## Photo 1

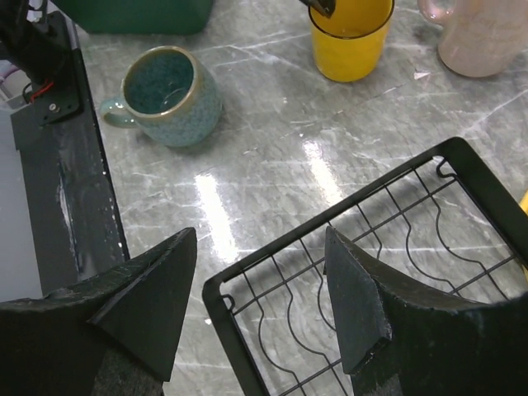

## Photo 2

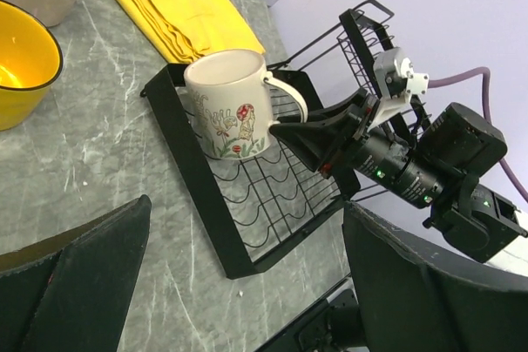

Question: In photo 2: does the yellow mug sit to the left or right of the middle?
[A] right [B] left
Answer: [B] left

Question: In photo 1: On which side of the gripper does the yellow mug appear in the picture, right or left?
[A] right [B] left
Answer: [A] right

